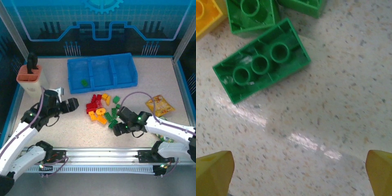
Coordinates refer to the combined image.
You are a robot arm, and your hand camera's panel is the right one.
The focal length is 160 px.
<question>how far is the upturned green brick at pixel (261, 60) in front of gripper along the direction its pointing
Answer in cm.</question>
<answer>4.5 cm</answer>
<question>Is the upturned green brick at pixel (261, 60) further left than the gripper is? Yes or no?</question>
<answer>yes</answer>
